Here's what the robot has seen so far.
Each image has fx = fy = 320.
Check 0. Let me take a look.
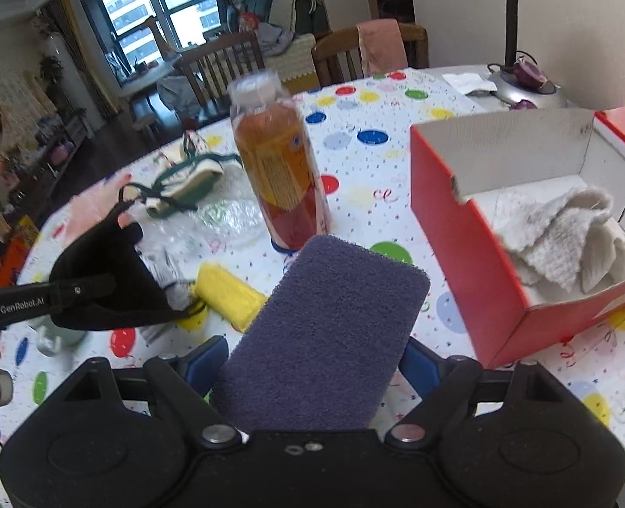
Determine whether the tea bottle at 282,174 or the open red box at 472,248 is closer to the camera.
The open red box
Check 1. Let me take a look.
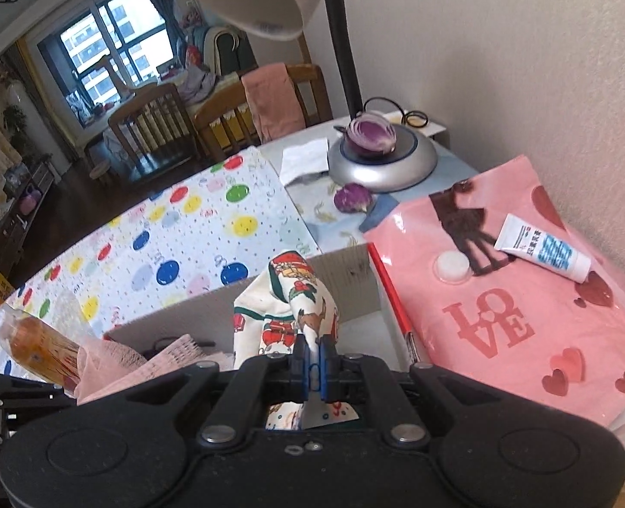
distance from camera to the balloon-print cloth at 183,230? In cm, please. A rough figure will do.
49 cm
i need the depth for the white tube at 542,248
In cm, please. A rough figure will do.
28 cm
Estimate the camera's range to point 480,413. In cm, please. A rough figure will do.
6 cm
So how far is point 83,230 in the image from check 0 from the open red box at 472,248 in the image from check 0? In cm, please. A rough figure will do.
43 cm
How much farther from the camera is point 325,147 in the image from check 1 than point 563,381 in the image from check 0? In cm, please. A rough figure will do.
34 cm
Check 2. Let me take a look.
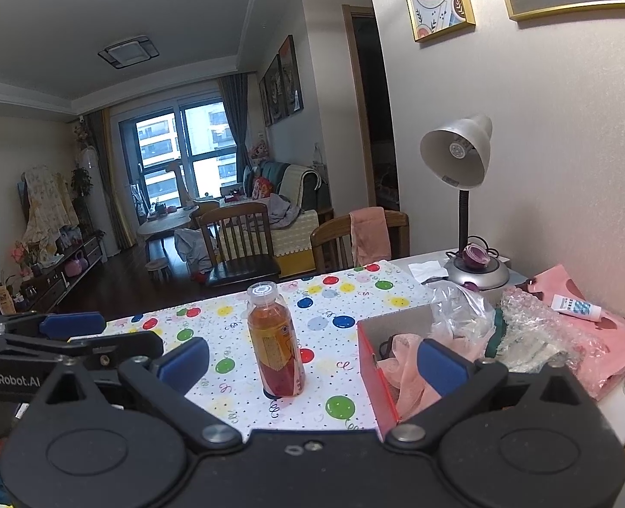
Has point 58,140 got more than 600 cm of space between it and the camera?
No
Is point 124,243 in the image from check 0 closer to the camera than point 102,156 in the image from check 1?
Yes
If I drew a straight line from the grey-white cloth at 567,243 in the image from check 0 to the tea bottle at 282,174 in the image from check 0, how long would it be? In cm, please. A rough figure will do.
24 cm
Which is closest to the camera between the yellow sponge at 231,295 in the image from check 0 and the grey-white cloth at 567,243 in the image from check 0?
The grey-white cloth
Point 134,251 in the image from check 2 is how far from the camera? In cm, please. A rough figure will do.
413 cm
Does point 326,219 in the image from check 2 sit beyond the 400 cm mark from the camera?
No
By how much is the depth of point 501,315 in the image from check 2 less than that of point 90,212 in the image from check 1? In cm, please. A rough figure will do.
194 cm
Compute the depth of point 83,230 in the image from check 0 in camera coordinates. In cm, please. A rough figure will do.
34 cm
